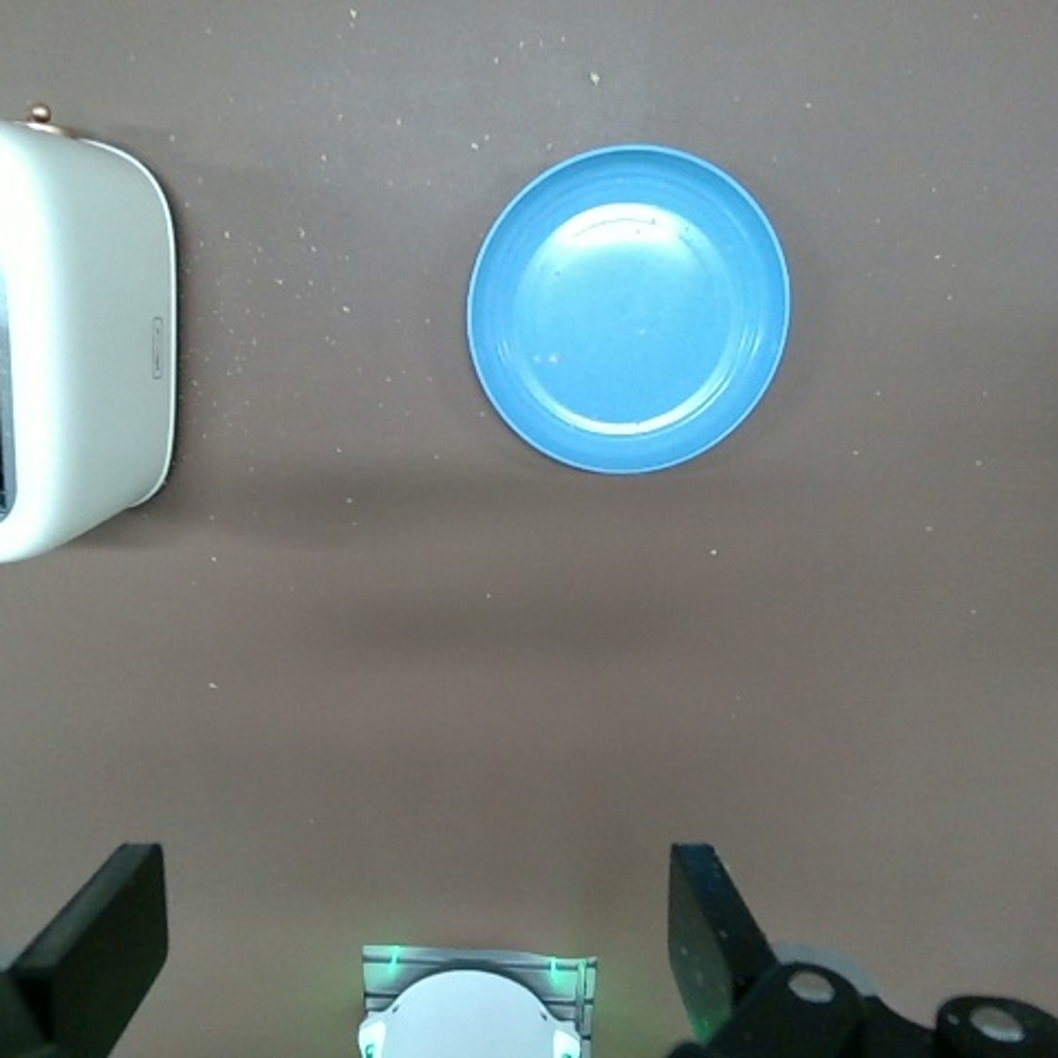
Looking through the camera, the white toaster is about 416 millimeters away.
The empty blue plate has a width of 199 millimeters.
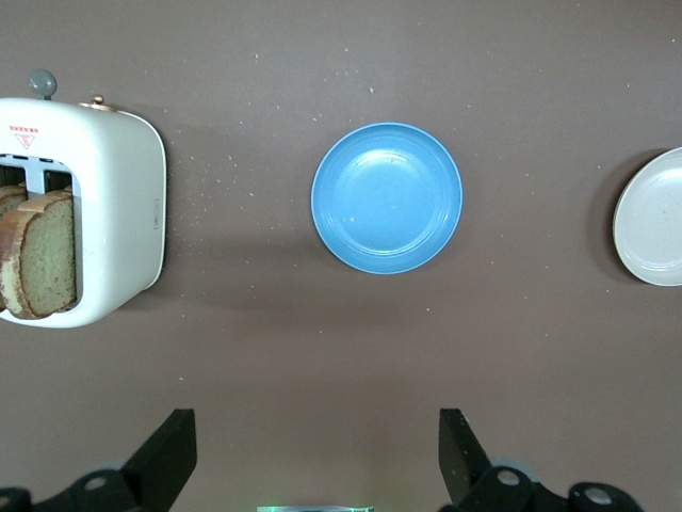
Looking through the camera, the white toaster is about 413 millimeters away.
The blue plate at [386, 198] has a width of 199 millimeters.
